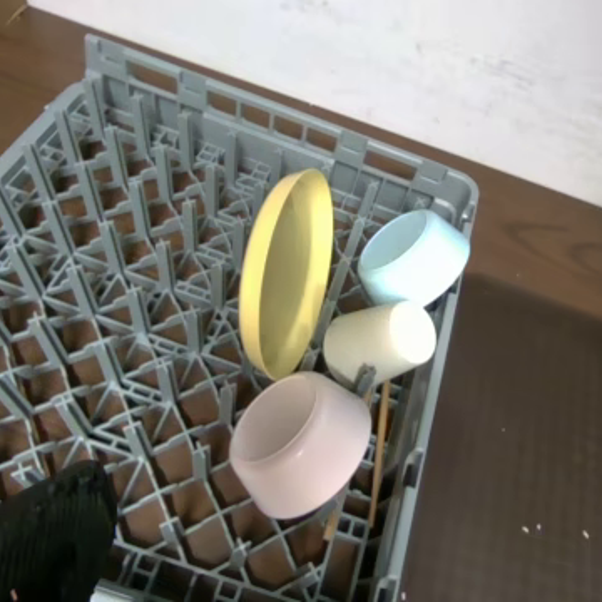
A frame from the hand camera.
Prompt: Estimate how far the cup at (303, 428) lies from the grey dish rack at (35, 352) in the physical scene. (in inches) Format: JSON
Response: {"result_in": 11.1}

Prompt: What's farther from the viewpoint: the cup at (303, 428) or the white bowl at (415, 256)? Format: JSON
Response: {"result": "white bowl"}

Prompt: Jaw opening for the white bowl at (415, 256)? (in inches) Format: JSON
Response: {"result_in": 4.1}

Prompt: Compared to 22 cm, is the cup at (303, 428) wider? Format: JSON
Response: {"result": false}

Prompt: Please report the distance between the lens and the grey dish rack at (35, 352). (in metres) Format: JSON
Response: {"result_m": 0.500}

